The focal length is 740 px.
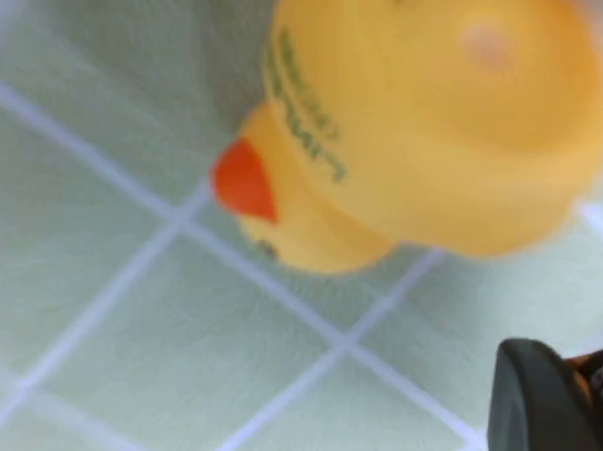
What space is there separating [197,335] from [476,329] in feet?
0.186

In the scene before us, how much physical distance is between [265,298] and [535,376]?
61 mm

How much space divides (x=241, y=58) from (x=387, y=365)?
72mm

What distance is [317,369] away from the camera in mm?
155

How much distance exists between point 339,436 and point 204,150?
0.240 ft

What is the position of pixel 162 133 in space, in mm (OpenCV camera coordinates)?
(-24, -16, 128)

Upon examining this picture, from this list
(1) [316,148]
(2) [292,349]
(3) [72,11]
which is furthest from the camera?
(2) [292,349]

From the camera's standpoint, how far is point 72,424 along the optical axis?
15.7cm

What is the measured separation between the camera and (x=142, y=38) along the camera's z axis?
4.68 inches

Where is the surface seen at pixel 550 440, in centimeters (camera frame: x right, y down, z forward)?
(2.7, 2.4, 8.3)

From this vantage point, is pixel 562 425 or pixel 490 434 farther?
pixel 490 434

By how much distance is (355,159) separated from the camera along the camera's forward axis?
8.3cm

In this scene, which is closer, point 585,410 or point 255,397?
point 585,410

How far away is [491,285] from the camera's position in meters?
0.149

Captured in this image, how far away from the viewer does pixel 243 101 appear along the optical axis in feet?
0.412

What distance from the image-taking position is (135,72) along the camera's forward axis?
0.122m

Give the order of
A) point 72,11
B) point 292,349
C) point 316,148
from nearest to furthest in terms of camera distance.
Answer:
point 316,148
point 72,11
point 292,349

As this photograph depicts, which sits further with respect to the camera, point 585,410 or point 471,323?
point 471,323

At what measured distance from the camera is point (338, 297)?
147mm

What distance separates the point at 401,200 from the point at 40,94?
0.228ft

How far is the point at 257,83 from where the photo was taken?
0.124 metres

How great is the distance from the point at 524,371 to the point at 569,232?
0.052m

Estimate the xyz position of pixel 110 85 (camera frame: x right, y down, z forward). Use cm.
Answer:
(-3.1, -2.3, 12.2)
